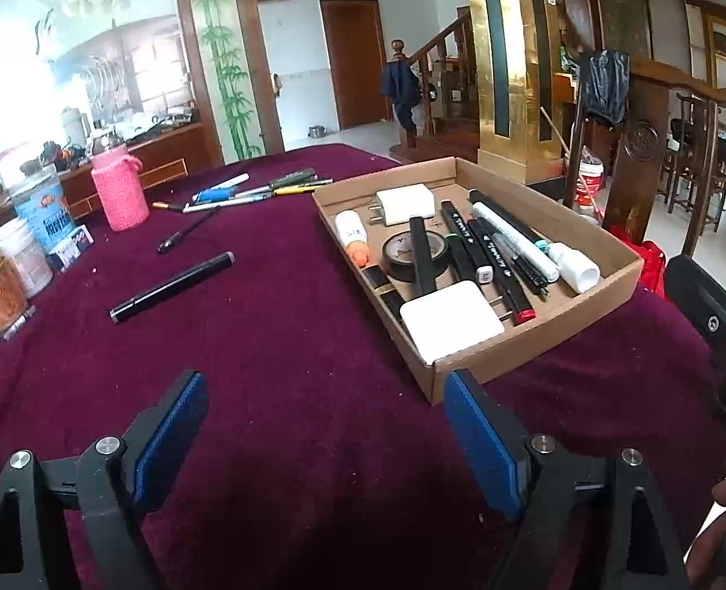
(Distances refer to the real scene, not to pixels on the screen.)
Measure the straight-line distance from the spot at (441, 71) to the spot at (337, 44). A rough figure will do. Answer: I'd say 1881 mm.
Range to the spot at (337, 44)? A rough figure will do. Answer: The camera is 3929 mm from the spot at (337, 44).
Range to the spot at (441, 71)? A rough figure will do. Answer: Somewhere near 3011 mm.
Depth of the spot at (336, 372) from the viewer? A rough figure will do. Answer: It's about 221 mm away.
